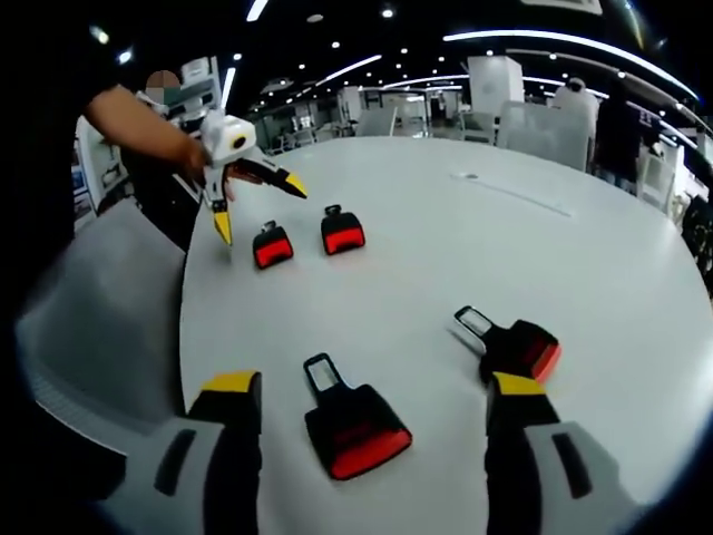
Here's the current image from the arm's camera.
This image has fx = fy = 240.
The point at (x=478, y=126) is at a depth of 256cm.
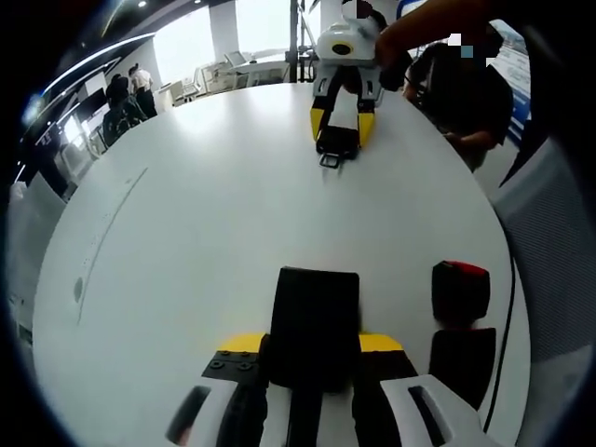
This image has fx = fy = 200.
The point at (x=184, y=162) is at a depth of 24cm.
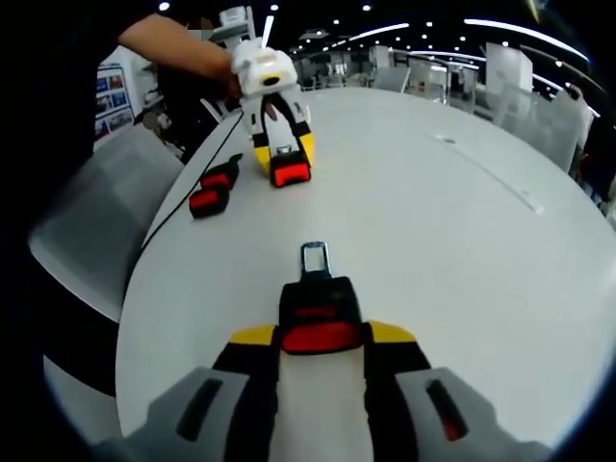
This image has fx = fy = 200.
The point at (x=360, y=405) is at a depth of 9cm.
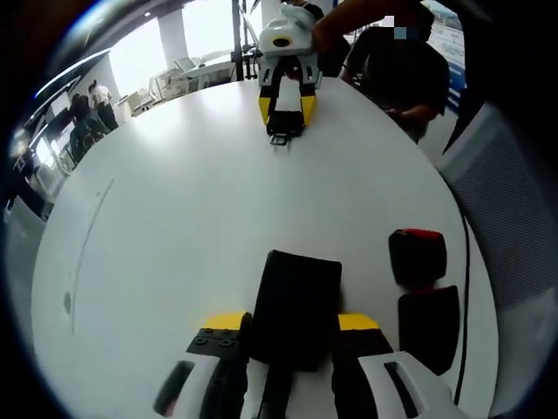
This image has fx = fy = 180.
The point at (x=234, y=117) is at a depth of 29cm.
